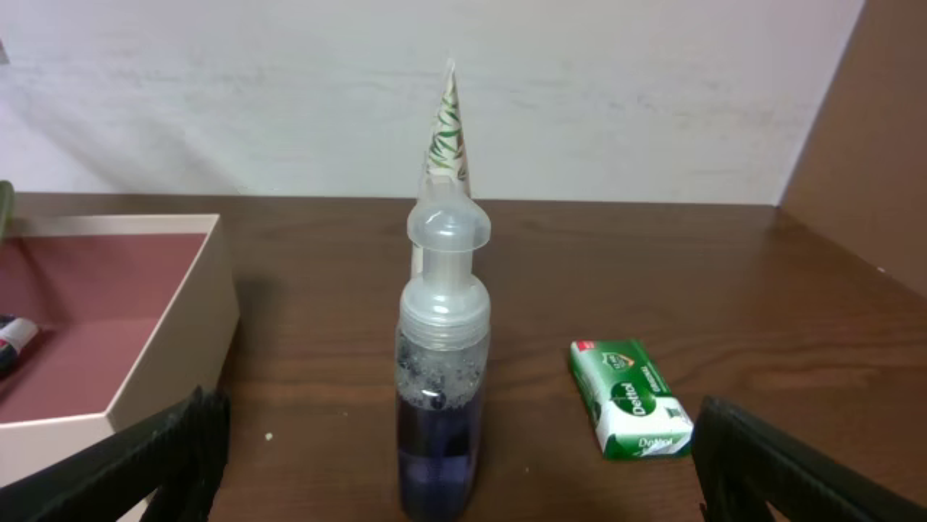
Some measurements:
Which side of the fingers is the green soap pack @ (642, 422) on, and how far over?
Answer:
right by 109 mm
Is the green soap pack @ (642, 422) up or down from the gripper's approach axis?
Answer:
down
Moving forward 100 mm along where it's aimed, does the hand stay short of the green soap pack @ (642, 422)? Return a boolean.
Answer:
true
